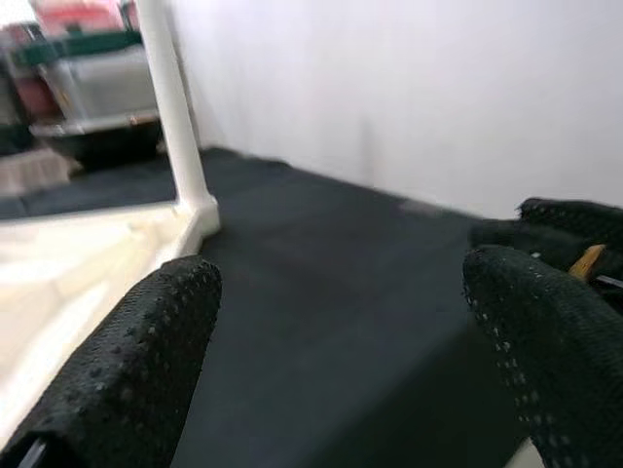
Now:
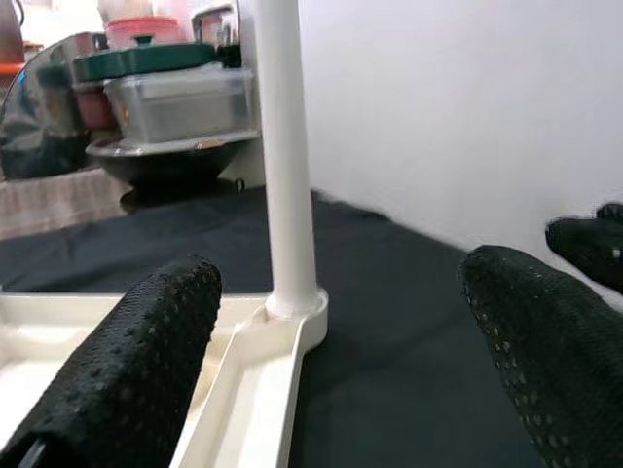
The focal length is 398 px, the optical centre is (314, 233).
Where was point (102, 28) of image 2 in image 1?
[34, 18]
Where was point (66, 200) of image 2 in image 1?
[17, 181]
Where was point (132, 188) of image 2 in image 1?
[78, 163]
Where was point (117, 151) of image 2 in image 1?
[59, 130]
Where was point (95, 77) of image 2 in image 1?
[31, 62]
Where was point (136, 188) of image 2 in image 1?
[81, 163]
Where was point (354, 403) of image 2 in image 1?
[232, 256]
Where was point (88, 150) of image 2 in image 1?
[31, 130]
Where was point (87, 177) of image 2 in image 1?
[36, 161]
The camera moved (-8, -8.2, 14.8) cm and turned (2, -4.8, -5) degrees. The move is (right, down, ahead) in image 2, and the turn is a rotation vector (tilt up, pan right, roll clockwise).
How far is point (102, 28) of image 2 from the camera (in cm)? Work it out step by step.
In image 1: (34, 18)
Lens distortion: small
Corrected for the turn = (34, 18) rotated by (-2, 4.8, 5) degrees = (103, 25)
Parallax in y = 25 - 28 = -3 px, too small to triangulate
Depth by eye ≈ 92.5 cm
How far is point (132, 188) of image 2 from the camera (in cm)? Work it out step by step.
In image 1: (78, 163)
Lens distortion: small
Corrected for the turn = (78, 163) rotated by (-2, 4.8, 5) degrees = (128, 162)
Parallax in y = 162 - 188 = -26 px
Pixels from centre = 162 - 233 = -71 px
Depth = (focal length × move down - pixels from centre × move ahead) / parallax = (398 × (-8.2) - (-71) × 14.8) / (-26) = (-3263.6 - (-1050.8)) / (-26) = -2212.8 / (-26) = 85.1 cm
